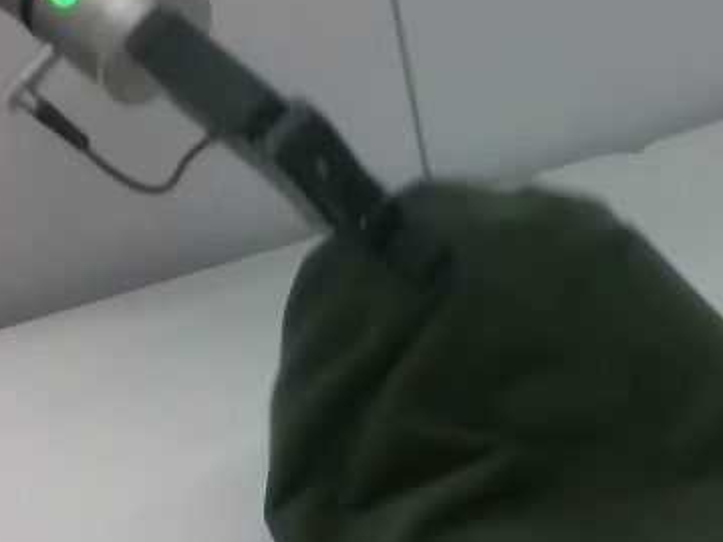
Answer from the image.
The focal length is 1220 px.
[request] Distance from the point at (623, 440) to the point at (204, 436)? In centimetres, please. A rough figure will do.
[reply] roughly 22 cm
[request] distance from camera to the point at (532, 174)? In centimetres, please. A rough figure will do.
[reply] roughly 93 cm
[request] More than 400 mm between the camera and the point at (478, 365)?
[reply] yes
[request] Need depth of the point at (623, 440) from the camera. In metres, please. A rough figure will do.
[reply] roughly 0.50 m
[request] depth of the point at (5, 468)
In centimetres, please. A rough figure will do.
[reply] roughly 64 cm
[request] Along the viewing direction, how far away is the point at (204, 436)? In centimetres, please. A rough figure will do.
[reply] roughly 62 cm
